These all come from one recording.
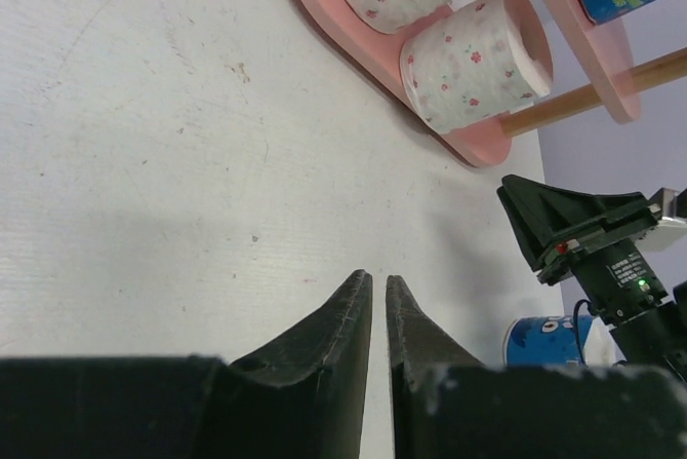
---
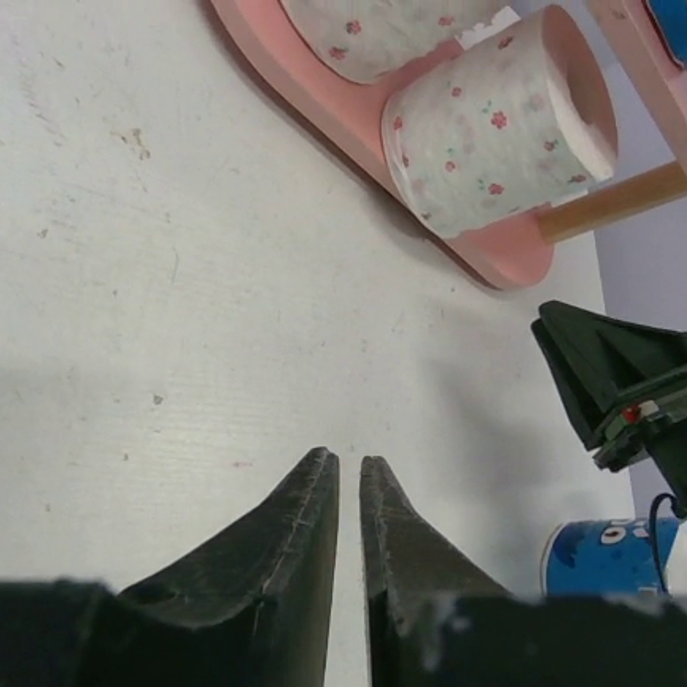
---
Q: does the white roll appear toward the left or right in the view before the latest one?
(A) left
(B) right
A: (B)
